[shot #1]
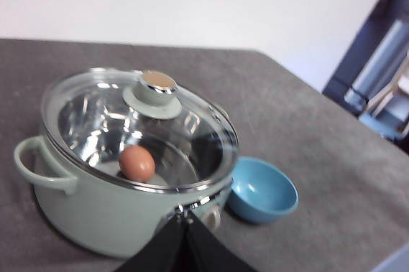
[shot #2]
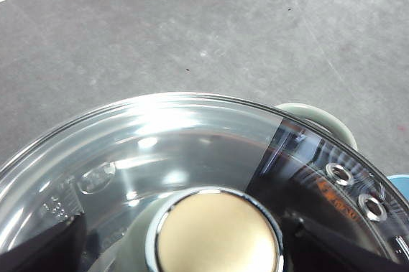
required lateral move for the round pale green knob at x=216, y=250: right
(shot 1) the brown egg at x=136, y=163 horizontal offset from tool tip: left by 6.0 centimetres
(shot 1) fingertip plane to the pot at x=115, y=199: 16.4 centimetres
